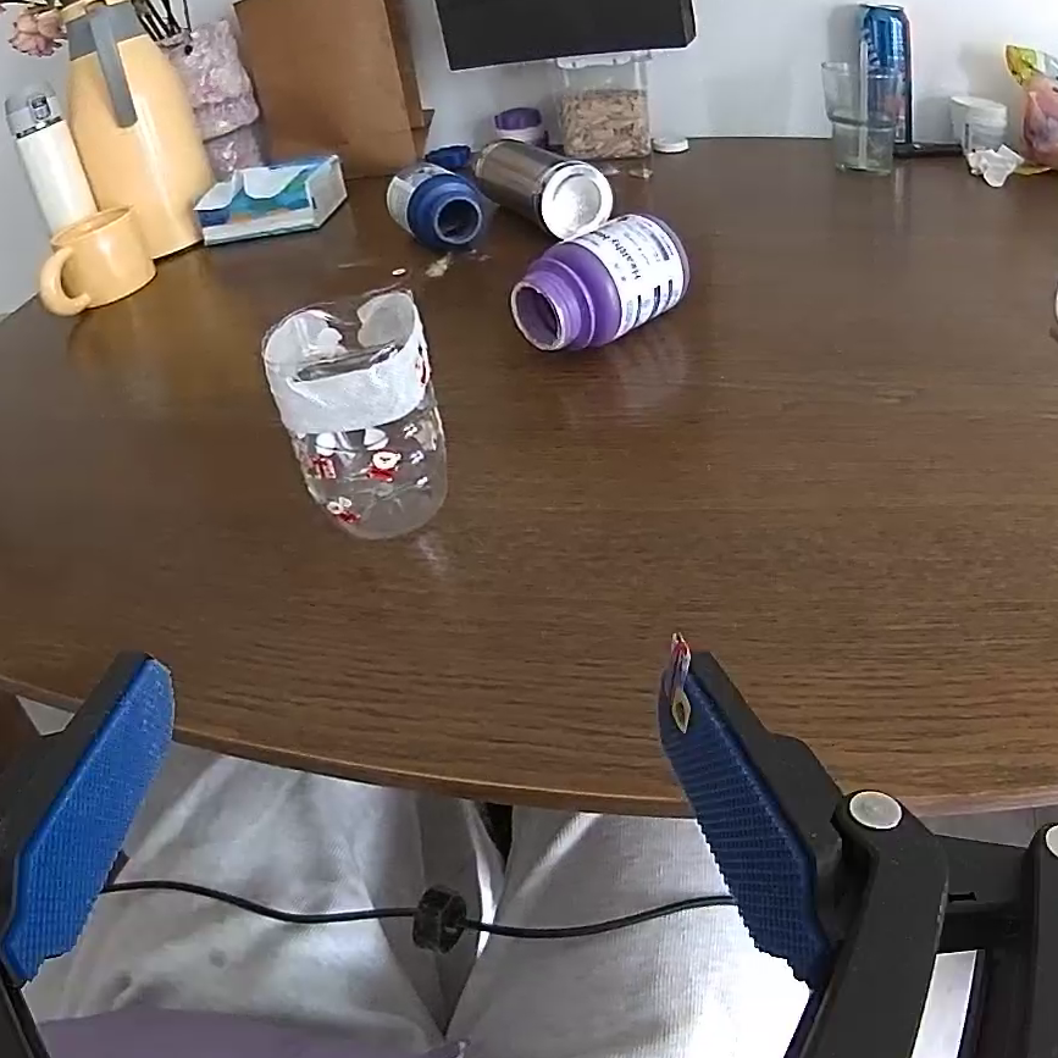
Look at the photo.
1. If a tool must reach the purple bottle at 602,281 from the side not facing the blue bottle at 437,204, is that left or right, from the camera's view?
right
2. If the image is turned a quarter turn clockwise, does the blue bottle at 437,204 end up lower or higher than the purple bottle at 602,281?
higher
